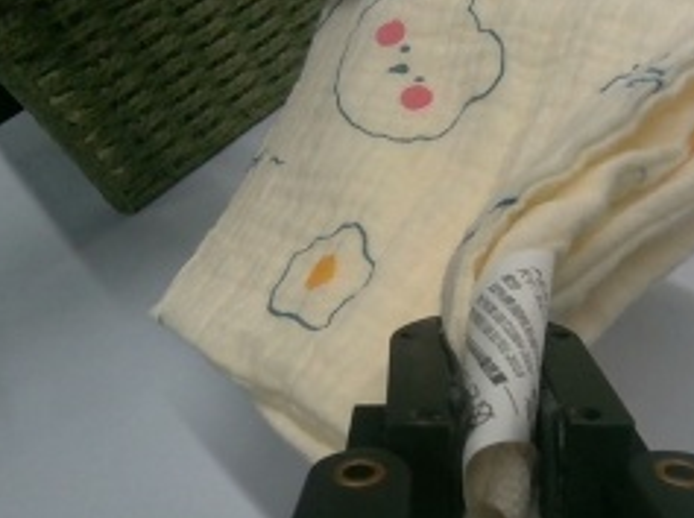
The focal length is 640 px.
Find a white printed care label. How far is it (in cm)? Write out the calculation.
Pixel: (508, 320)
Edge pixels: (467, 351), (540, 360)
Apparent size = sqrt((540 - 467)**2 + (360 - 351)**2) = 74 px
True size ~ 1.0 cm
Depth = focal length * true size / apparent size = 640 * 1.0 / 74 = 8.6 cm
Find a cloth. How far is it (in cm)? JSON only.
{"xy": [569, 121], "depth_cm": 11.9}
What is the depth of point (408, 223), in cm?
13.5
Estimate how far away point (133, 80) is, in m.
0.30
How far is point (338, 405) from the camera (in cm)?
11.6
